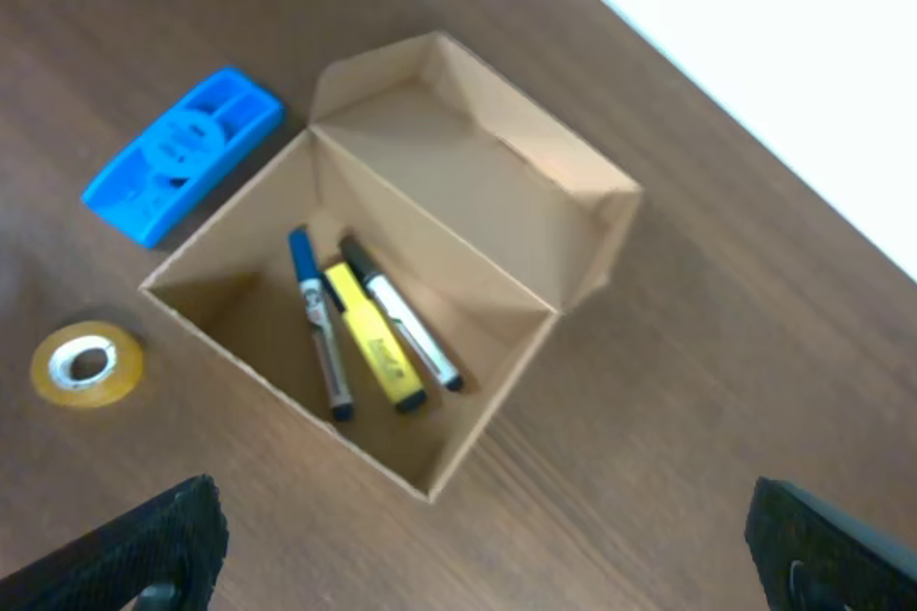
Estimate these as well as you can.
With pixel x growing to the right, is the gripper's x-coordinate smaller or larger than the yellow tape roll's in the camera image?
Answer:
larger
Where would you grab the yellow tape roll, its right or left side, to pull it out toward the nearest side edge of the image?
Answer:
left
